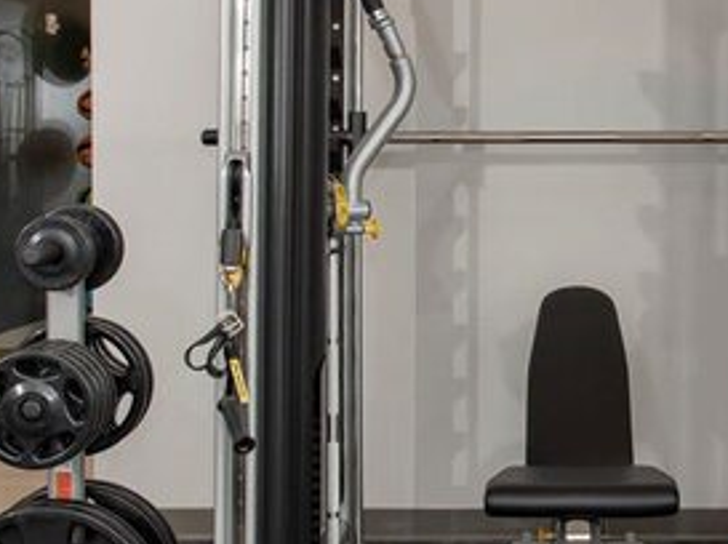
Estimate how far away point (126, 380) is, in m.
2.96
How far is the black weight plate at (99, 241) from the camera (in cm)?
285.9
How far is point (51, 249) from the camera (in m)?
2.73
